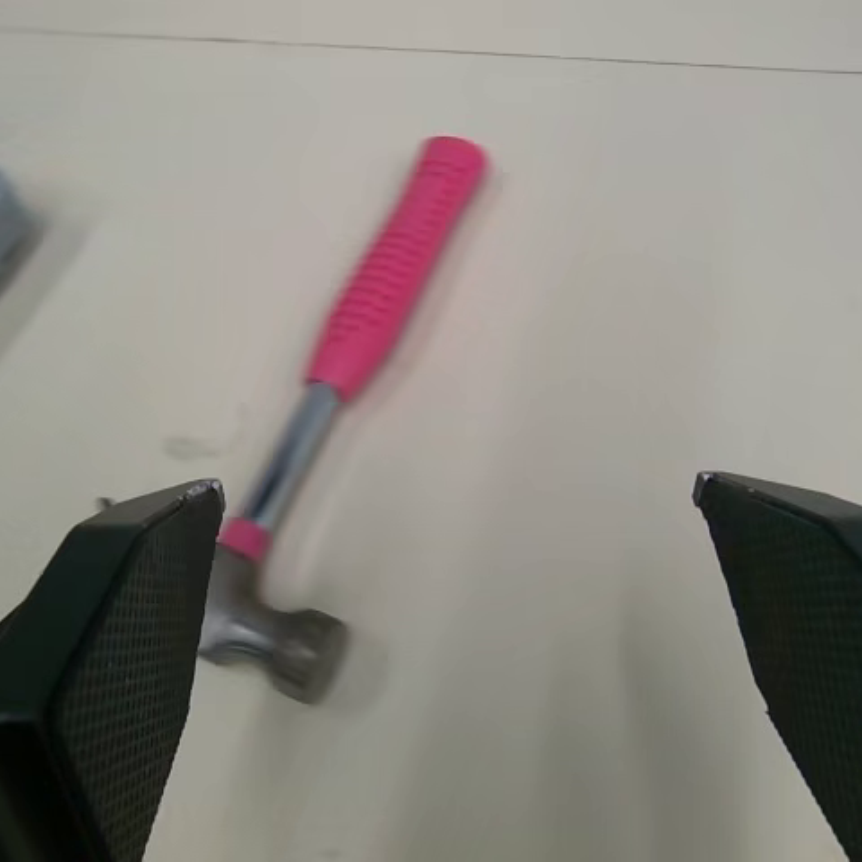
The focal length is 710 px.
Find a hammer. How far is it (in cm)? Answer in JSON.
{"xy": [299, 645], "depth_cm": 15.8}
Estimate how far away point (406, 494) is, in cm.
18.2
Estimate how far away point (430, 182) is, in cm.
22.4
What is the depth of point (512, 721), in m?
0.149
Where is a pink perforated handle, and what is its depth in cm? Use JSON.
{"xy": [374, 306], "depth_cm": 20.3}
